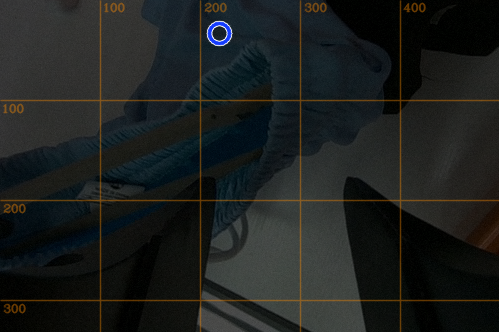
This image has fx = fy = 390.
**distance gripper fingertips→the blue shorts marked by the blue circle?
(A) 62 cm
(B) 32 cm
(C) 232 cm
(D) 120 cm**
B

